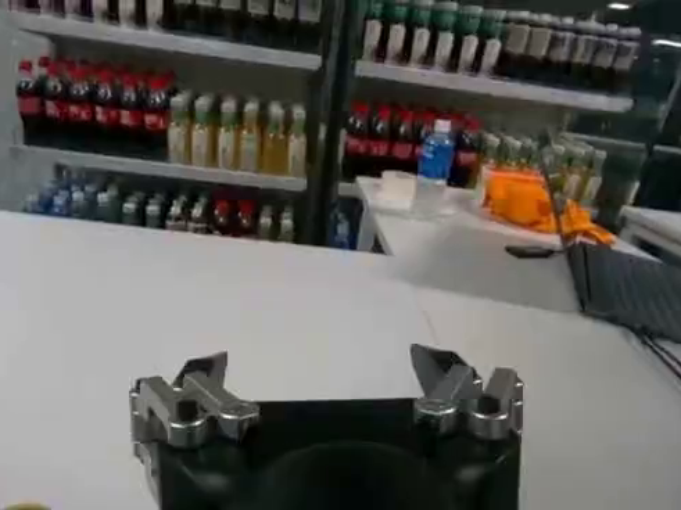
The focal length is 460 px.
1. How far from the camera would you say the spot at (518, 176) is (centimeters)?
Looks like 116.2 cm.
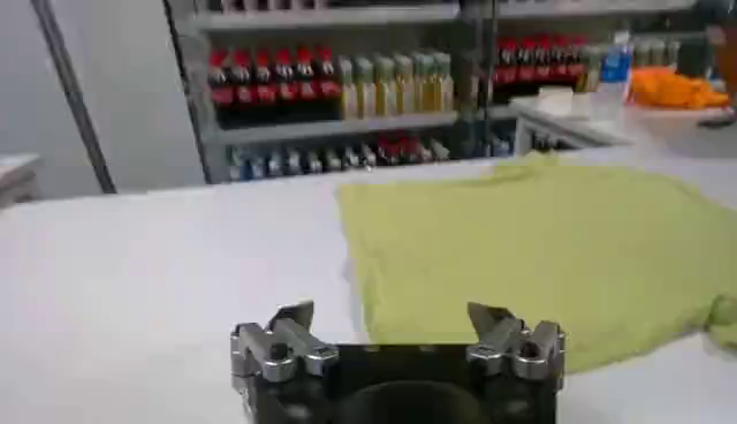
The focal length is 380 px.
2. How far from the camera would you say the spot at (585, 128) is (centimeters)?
Looks like 95.2 cm.
